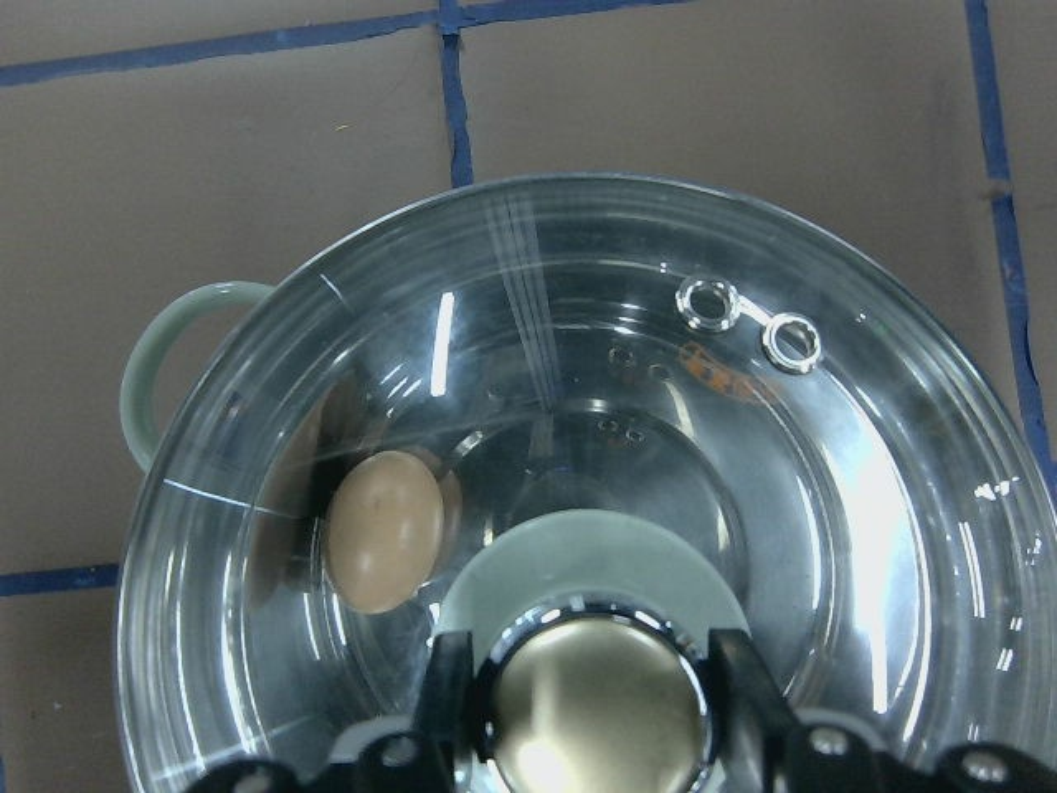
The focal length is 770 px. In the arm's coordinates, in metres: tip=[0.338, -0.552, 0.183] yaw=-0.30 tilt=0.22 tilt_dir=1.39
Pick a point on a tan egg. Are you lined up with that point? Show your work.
Tan egg: at (387, 508)
Going straight down, the gripper lands at: (588, 673)
Gap right in the image ≈ -0.064 m
Gap up in the image ≈ 0.031 m
Image right, in the arm's axes = (cos(yaw), sin(yaw)) = (cos(-0.30), sin(-0.30)) = (0.955, -0.296)
Image up, in the arm's axes = (-sin(yaw), cos(yaw)) = (0.296, 0.955)
Move = gap right × image right + gap up × image up = -0.064 × (0.955, -0.296) + 0.031 × (0.296, 0.955) = (-0.052, 0.049) m
New position = tip + move = (0.338, -0.552) + (-0.052, 0.049) = (0.286, -0.503) m
Length of the move = √((-0.052)² + 0.049²) = 0.071 m
Lined up (within 0.02 m)? 0.071 ≥ 0.02, so no
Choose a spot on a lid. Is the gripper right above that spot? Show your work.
Lid: at (666, 354)
Going straight down, the gripper lands at: (588, 673)
Gap right in the image ≈ 0.029 m
Gap up in the image ≈ 0.077 m
Image right, in the arm's axes = (cos(yaw), sin(yaw)) = (cos(-0.30), sin(-0.30)) = (0.955, -0.296)
Image up, in the arm's axes = (-sin(yaw), cos(yaw)) = (0.296, 0.955)
Move = gap right × image right + gap up × image up = 0.029 × (0.955, -0.296) + 0.077 × (0.296, 0.955) = (0.050, 0.065) m
New position = tip + move = (0.338, -0.552) + (0.050, 0.065) = (0.388, -0.487) m
Length of the move = √(0.050² + 0.065²) = 0.082 m
Lined up (within 0.02 m)? 0.082 ≥ 0.02, so no
